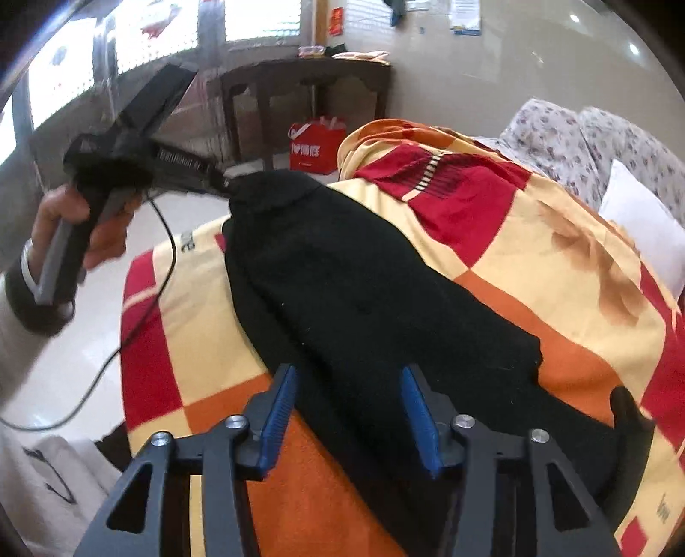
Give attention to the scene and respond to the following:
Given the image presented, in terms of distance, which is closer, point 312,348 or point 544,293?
point 312,348

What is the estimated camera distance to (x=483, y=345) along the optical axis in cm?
15.8

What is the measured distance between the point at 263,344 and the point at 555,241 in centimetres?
30.6

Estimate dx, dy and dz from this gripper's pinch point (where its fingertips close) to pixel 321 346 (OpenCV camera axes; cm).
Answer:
(-1.5, -1.0, 3.1)

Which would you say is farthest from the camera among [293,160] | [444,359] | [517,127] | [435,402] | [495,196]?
[293,160]

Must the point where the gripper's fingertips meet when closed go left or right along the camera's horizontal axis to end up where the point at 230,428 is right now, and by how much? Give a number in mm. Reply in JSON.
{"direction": "left", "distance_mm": 36}

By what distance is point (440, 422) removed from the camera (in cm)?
7.5

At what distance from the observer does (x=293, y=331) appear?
177mm

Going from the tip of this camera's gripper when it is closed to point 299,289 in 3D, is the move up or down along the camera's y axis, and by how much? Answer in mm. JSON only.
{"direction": "up", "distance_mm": 47}

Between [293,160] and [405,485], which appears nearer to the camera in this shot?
[405,485]

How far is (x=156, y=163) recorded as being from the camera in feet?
0.408

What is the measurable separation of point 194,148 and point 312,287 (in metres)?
2.280

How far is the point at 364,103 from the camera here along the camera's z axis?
1428mm

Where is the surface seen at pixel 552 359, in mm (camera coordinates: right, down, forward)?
(172, 46, 165)

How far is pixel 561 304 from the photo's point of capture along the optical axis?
193mm

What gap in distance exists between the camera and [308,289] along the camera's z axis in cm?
18.9

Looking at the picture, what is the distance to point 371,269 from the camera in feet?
0.625

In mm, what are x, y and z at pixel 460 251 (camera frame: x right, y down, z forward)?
(123, -56, 259)

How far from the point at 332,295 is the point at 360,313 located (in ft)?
0.079

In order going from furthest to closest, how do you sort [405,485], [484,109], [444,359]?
1. [484,109]
2. [444,359]
3. [405,485]

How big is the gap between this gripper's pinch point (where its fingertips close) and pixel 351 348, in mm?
30

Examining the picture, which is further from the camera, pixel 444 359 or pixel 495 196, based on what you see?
pixel 495 196

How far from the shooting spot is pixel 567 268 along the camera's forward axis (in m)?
0.201

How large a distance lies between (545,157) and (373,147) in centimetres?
62.9

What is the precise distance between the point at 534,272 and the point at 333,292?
206 mm

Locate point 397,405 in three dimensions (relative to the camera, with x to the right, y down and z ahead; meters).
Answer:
(0.029, 0.055, 0.134)

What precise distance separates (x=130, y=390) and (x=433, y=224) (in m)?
0.345
